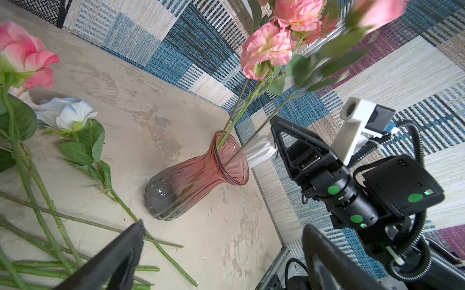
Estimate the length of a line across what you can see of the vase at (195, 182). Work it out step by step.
Actual span ≈ 19.5 cm
Opposite edges: (151, 213), (230, 158)
Apparent span = √((230 - 151)² + (213 - 158)²) = 96 px
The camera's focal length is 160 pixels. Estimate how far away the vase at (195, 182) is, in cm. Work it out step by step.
Depth = focal length × actual span / apparent span = 160 × 19.5 / 96 = 32.5 cm
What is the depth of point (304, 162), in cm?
22.8
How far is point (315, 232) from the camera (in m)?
0.089
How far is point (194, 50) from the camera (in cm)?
60.5
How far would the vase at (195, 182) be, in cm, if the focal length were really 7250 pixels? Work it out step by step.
Depth = focal length × actual span / apparent span = 7250 × 19.5 / 96 = 1472.7 cm
